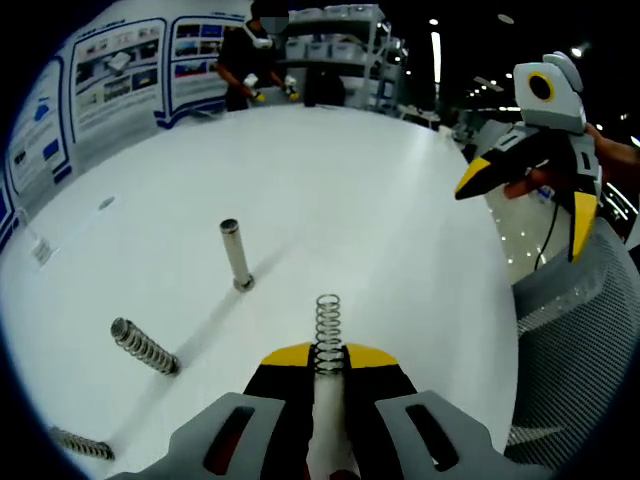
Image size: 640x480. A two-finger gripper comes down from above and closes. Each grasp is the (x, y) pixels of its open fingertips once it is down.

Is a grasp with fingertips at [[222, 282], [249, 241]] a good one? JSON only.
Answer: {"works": true}

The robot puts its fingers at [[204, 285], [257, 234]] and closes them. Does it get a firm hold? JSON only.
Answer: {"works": true}

